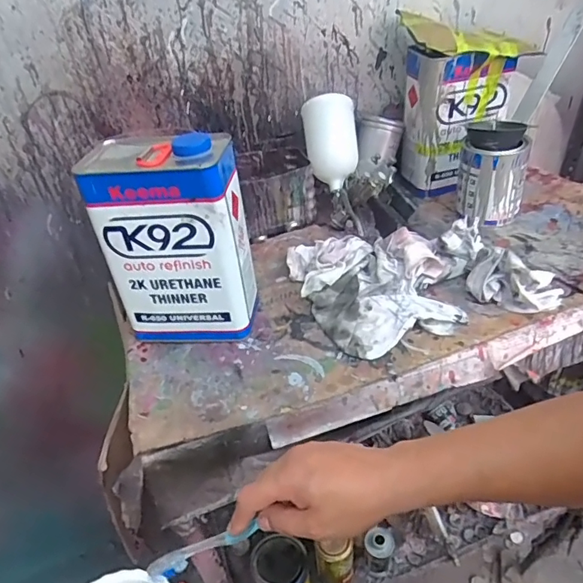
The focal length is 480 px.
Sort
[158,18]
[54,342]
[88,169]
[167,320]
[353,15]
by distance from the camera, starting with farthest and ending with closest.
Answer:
1. [54,342]
2. [353,15]
3. [158,18]
4. [167,320]
5. [88,169]

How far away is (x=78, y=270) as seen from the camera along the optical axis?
2.963 feet

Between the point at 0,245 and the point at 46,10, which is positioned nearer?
the point at 46,10

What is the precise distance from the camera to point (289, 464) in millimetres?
403

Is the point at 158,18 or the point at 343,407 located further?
the point at 158,18

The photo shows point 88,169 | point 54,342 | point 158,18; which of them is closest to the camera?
point 88,169

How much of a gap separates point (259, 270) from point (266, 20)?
0.40 m

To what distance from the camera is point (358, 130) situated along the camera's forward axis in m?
0.85

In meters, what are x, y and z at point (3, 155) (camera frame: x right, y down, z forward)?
(-0.453, -0.214, 0.750)

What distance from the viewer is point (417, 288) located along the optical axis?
677mm

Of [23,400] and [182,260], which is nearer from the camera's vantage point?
[182,260]

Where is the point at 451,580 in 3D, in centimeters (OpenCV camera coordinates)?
(43.4, 78.2, 129.1)

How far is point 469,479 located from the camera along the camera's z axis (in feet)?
1.24

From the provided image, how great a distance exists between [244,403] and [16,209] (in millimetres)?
553

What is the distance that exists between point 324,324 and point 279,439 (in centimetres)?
16.5

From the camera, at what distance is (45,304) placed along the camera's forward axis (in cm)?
92.0

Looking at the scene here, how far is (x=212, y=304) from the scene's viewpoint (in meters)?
0.60

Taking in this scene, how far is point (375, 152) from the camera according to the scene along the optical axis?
0.85m

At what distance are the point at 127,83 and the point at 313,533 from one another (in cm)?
68.8

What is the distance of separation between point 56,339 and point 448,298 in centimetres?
76.9

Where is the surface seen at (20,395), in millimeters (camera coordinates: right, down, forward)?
(-588, 225, 1033)

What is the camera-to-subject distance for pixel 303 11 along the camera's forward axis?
76.9 cm

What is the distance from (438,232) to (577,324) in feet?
0.80
